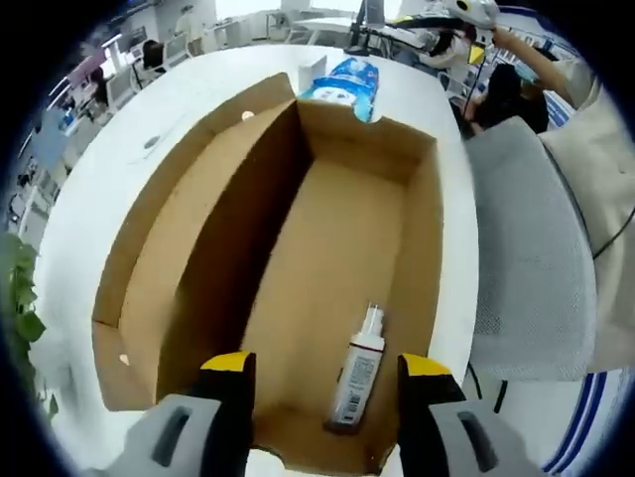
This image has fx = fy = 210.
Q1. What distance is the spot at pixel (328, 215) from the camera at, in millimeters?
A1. The spot at pixel (328, 215) sits about 224 millimeters away.

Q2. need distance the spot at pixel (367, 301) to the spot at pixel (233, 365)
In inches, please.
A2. approx 5.5 inches

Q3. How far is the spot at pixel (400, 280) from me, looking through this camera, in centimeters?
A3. About 18.6 centimeters.

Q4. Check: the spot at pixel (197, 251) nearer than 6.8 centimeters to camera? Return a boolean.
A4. false

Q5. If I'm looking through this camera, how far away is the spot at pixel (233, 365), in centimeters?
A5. 8.7 centimeters or so.

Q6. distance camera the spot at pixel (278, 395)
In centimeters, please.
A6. I'd say 16.2 centimeters.

